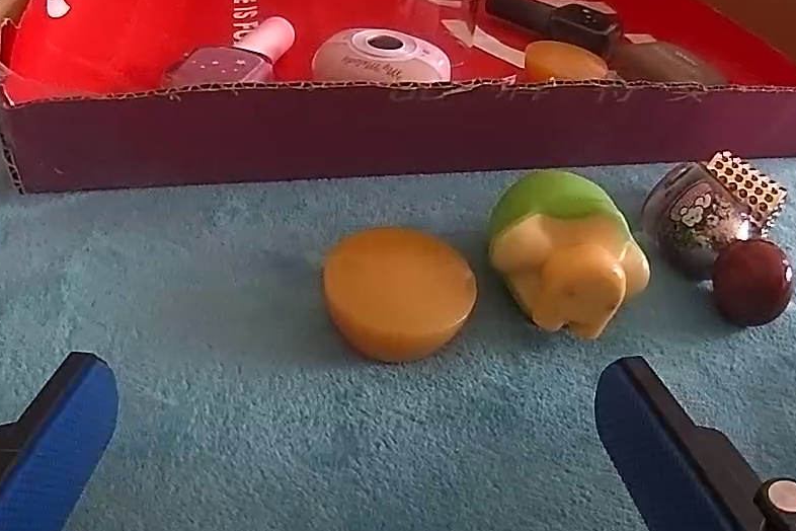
(1) Going sideways from the right border of the picture to the dark red ball at pixel (750, 282), would the path cross the round yellow puck at pixel (401, 292)'s horizontal position?
Solution: No
(2) If a sideways scanning beam hits the round yellow puck at pixel (401, 292) after the dark red ball at pixel (750, 282), is it travelling toward the right or left?
Solution: Left
(3) If the robot was trying to centre the glittery capsule at pixel (693, 218), did its aim overshoot to the left?
Solution: Yes
(4) Which thirds line would the glittery capsule at pixel (693, 218) have to cross the centre of the frame to reach: right or left?
Solution: Left
